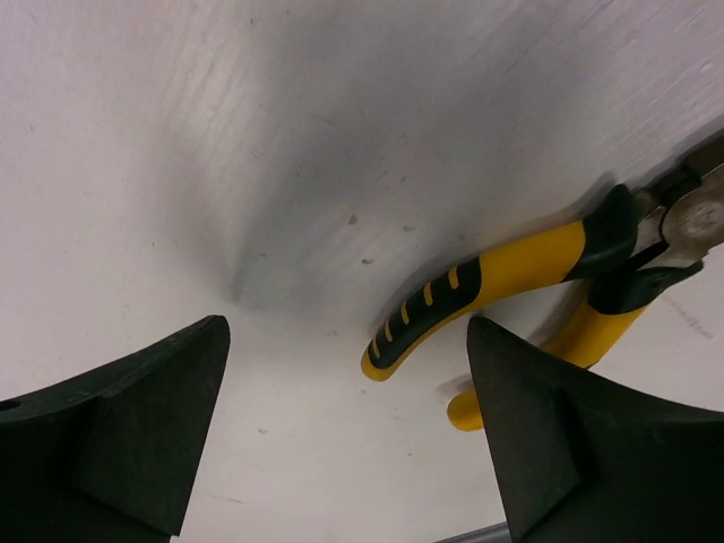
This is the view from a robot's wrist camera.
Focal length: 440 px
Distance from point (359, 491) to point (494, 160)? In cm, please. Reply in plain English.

Looks like 20.2 cm.

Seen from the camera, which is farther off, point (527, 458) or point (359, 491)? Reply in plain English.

Point (359, 491) is farther.

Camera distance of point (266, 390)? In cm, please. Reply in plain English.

18.7 cm or so.

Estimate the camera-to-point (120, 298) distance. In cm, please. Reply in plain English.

The depth is 15.9 cm.

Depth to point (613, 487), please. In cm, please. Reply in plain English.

The depth is 6.4 cm.

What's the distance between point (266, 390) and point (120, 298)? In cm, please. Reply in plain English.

Close to 6.8 cm.

